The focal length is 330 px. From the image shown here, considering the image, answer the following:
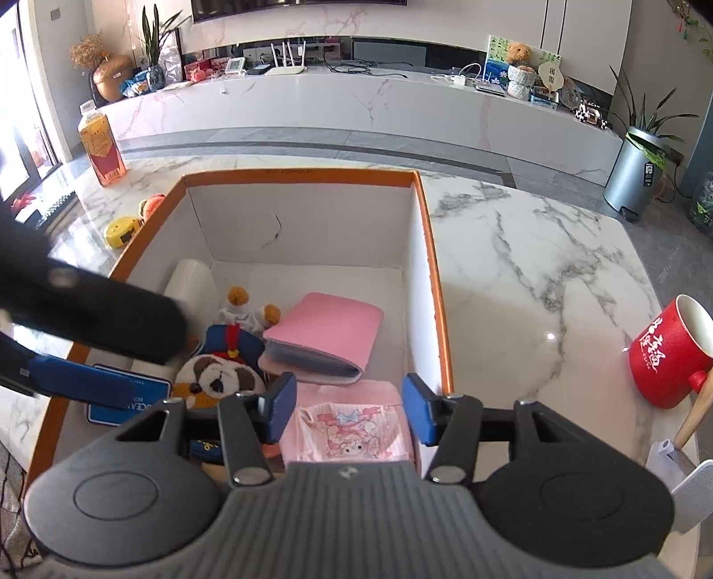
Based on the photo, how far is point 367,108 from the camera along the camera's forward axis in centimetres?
142.3

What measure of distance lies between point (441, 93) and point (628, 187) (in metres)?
0.99

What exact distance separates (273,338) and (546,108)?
5.481ft

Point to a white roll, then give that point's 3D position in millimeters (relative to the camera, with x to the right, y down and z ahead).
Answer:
[190, 285], at (-133, -12, 254)

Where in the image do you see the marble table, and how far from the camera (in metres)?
(535, 250), 0.372 metres

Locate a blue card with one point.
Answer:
(153, 390)

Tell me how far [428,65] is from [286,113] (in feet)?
2.63

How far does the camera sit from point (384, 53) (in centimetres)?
141.7

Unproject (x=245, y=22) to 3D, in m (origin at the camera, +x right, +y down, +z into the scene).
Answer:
(-0.594, -1.566, 1.315)

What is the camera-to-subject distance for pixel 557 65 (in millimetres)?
1123

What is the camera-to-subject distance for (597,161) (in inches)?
49.36

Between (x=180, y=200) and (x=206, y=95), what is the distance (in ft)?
5.72

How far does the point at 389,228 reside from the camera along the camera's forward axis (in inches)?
11.78

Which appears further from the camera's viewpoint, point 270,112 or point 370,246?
point 270,112

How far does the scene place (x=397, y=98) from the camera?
1354 millimetres

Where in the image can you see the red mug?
[669, 356]

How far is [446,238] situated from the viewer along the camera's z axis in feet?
1.24

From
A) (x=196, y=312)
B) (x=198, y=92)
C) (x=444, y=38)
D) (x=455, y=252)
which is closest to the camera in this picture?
(x=196, y=312)

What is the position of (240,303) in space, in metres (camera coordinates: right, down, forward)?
(-0.083, 0.002, 0.242)

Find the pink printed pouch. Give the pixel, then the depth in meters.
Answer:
(357, 430), 0.184 meters

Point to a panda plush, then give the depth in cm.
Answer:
(219, 379), 19.9 cm

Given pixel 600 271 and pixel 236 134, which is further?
pixel 236 134

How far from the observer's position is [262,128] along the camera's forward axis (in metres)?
1.60
